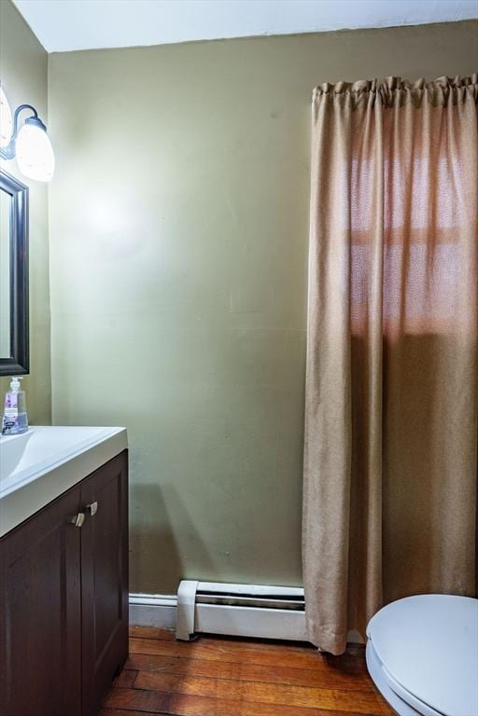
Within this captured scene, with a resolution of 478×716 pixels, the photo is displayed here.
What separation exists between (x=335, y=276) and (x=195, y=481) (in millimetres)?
948

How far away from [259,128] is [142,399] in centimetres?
115

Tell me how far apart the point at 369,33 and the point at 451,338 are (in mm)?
1176

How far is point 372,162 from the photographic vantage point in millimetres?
1201

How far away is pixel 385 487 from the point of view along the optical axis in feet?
4.13

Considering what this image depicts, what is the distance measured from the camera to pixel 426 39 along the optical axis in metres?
1.26

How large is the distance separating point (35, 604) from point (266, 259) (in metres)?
1.21

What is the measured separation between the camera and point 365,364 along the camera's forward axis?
4.01 feet

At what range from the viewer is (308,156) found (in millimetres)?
1305

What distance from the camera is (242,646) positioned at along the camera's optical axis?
1.30 metres

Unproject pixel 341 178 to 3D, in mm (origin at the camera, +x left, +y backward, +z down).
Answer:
(-357, -1198, -628)

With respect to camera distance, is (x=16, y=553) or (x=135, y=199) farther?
(x=135, y=199)

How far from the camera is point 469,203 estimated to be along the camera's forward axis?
1170 mm

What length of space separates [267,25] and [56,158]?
0.95 m

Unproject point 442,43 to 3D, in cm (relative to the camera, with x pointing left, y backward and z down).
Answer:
(-74, -126, -116)

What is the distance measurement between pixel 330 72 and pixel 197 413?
1394 millimetres

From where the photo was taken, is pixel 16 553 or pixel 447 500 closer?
pixel 16 553

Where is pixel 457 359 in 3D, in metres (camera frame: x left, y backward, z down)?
(-0.75, -1.18, 0.00)

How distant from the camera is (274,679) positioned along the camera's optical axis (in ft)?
3.84

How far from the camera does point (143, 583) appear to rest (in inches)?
55.1
